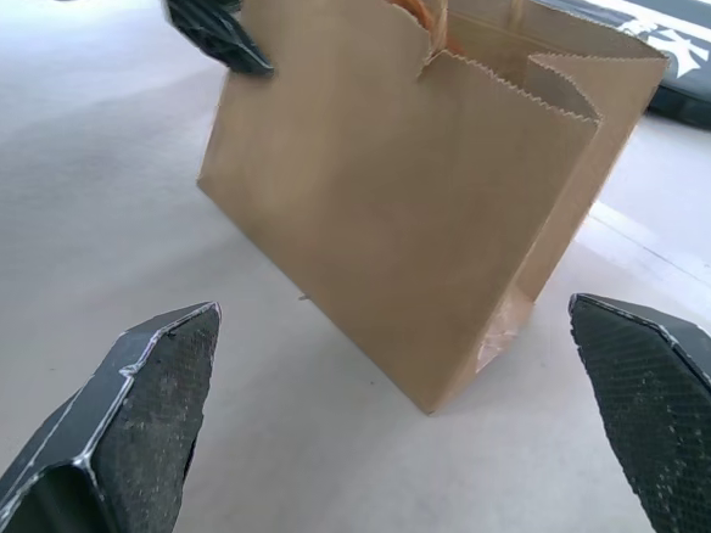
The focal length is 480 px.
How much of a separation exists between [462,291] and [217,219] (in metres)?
0.168

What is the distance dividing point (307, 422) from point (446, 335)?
7.1 cm

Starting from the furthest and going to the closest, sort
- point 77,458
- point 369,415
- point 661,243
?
point 661,243 > point 369,415 > point 77,458

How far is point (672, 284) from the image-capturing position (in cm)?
30.0

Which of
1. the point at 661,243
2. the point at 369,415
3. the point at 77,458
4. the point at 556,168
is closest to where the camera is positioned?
the point at 77,458

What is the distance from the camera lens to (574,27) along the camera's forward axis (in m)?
0.200

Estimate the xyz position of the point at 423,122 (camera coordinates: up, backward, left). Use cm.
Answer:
(5.4, -18.0, -2.6)

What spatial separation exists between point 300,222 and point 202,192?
9.6 centimetres

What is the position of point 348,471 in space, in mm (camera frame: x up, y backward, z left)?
(-83, -194, 3)

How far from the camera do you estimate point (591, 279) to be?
29.3cm

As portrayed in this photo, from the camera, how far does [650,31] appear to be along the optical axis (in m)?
0.567

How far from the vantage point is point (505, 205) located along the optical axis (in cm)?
16.5

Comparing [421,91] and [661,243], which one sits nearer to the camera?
[421,91]

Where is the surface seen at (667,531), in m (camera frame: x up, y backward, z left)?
(-0.040, -0.072, -0.047)

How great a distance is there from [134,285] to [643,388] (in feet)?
0.771

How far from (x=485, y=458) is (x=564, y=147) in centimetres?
13.2

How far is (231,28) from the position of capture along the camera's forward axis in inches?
9.59

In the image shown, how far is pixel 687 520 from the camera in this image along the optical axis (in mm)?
68

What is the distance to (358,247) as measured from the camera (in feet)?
0.721

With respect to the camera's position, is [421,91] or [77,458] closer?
[77,458]

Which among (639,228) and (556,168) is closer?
(556,168)

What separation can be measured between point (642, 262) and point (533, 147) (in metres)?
0.208

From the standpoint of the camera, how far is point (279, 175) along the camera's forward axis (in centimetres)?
24.9
